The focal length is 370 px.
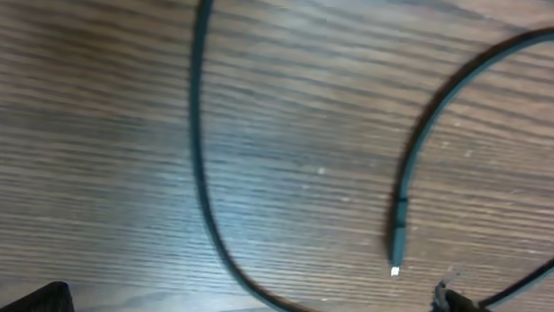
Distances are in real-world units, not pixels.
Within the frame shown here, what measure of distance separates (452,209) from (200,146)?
0.400ft

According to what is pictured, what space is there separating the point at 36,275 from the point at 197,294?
0.254 feet

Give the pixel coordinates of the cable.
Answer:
(198, 140)

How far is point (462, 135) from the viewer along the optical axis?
160 mm

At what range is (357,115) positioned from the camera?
149mm

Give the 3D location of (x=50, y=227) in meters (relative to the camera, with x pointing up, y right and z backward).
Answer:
(-0.032, -0.100, -0.154)

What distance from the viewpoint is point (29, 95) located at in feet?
0.422

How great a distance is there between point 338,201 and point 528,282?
131 mm

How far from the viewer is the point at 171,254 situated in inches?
6.67

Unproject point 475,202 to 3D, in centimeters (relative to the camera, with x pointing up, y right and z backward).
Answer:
(-2.2, 9.4, -17.8)

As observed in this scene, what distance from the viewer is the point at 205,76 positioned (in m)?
0.134

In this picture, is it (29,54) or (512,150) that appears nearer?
(29,54)

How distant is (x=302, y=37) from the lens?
0.133 m

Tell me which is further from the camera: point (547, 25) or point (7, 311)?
point (547, 25)

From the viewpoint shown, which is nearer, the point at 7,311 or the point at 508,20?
the point at 7,311

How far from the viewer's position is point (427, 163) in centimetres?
16.4

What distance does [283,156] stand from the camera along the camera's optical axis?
0.503 ft
